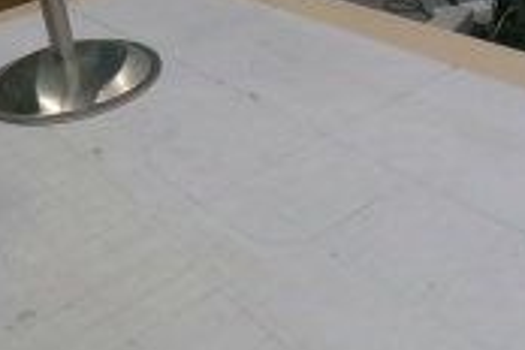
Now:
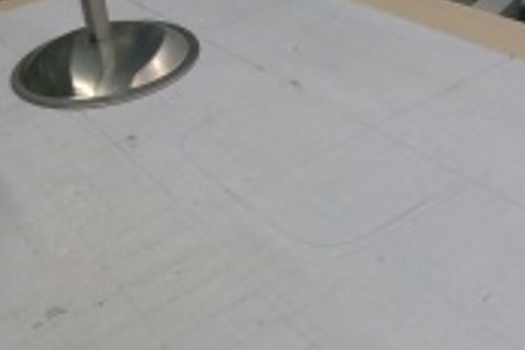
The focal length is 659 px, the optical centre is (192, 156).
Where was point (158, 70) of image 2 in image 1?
[122, 86]
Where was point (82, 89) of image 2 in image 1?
[48, 105]
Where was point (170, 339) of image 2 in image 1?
[137, 335]
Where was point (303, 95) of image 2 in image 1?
[260, 106]
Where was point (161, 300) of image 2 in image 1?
[127, 300]
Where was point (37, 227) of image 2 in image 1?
[7, 237]
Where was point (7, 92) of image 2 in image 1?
out of view
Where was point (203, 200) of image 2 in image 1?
[167, 206]
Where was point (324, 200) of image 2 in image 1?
[281, 203]
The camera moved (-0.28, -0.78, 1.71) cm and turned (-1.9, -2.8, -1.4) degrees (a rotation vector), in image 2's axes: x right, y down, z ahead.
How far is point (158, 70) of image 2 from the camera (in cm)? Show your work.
Same point in image 1: (122, 86)
Lens distortion: small
Corrected for the turn = (122, 86) rotated by (1.9, 2.8, 1.4) degrees = (156, 63)
Disparity in y = 63 - 70 = -7 px, too small to triangulate
Depth ≈ 48.1 cm
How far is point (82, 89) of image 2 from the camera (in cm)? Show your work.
Same point in image 1: (48, 105)
Lens distortion: small
Corrected for the turn = (48, 105) rotated by (1.9, 2.8, 1.4) degrees = (83, 80)
Disparity in y = 80 - 89 = -9 px, too small to triangulate
Depth ≈ 46.8 cm
